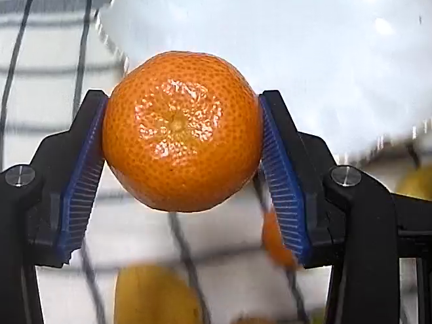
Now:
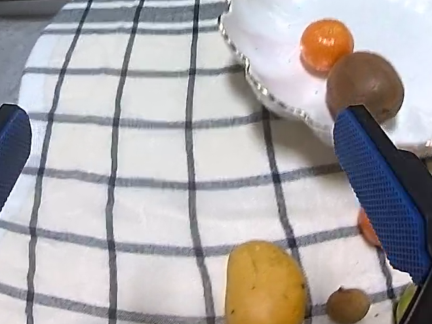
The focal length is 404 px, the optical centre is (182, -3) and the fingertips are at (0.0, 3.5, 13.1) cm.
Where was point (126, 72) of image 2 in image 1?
[13, 70]
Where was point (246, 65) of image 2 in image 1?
[126, 61]
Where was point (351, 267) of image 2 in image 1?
[255, 288]
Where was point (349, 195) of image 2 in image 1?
[254, 208]
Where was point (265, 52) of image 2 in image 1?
[153, 44]
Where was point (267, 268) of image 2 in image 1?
[155, 293]
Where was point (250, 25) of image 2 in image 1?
[137, 14]
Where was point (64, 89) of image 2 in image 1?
out of view
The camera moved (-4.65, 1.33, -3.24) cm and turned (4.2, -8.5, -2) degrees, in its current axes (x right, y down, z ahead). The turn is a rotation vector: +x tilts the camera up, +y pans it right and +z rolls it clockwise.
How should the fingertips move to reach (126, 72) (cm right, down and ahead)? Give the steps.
In image 1: (13, 70)
Lens distortion: too large to triangulate
Depth by eye ≈ 36.6 cm
Right of the camera ≈ -5.2 cm
Down from the camera ≈ 6.9 cm
Offset = (right, down, depth) - fingertips = (-5.2, 6.9, 36.6) - (0.0, 3.5, 13.1) = (-5.2, 3.4, 23.5) cm
If I closed now, would that point be between the fingertips? no
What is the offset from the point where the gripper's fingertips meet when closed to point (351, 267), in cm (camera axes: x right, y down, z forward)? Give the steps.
In image 1: (255, 288)
Lens distortion: large, but it mostly cancels out here
Without the rotation = (255, 288) rotated by (-4.2, 8.5, 2) degrees = (314, 352)
Shift in y = 352 - 267 = 85 px
Pixels from centre = 352 - (-3) = 355 px
Depth = (focal length × move down - pixels from centre × move ahead) / shift = (404 × 1.33 - 355 × (-3.24)) / 85 = (537.32 - (-1150.2)) / 85 = 1687.52 / 85 = 19.9 cm
Right of the camera ≈ 10.8 cm
Down from the camera ≈ 17.2 cm
Offset = (right, down, depth) - fingertips = (10.8, 17.2, 19.9) - (0.0, 3.5, 13.1) = (10.8, 13.7, 6.8) cm
If I closed now, would that point be between the fingertips? no
